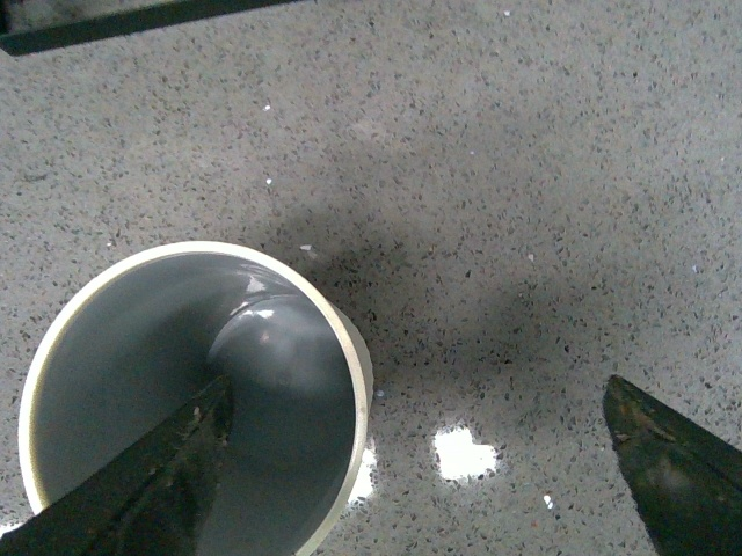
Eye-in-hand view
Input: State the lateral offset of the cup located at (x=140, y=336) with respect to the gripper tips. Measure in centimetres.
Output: 7.7 left
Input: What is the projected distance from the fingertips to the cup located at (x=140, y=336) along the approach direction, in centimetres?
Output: 3.5
